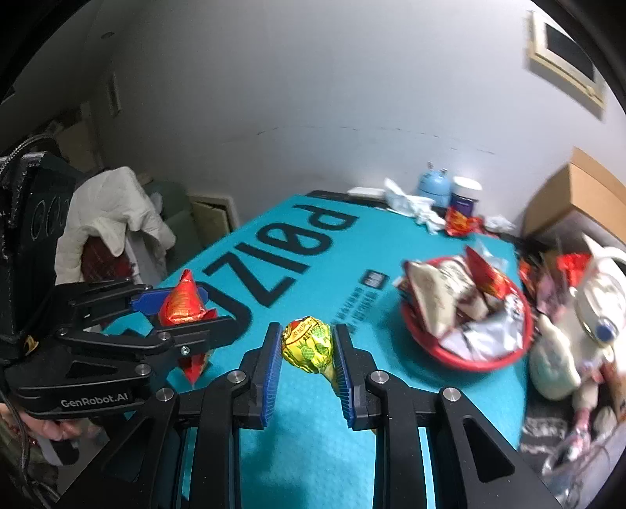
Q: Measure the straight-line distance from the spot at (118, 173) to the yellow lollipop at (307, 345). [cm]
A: It comes to 85.8 centimeters.
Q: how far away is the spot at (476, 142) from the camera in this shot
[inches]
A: The spot at (476, 142) sits about 15.8 inches away.
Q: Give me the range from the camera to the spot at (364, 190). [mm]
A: It's 614 millimeters away.
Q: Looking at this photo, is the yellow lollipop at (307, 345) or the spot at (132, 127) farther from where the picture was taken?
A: Looks like the spot at (132, 127).
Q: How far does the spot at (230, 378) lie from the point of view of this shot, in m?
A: The depth is 0.076 meters.
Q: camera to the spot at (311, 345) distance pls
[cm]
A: I'd say 10.5 centimeters.
